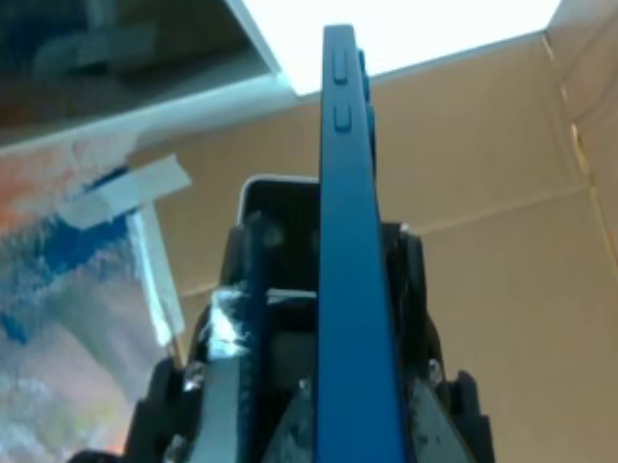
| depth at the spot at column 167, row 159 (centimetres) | 89.5 |
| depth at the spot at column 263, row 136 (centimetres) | 87.3 |
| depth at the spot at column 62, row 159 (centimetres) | 91.9 |
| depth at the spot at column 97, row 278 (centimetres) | 91.3 |
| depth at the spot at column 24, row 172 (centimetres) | 92.8 |
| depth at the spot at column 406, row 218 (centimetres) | 83.8 |
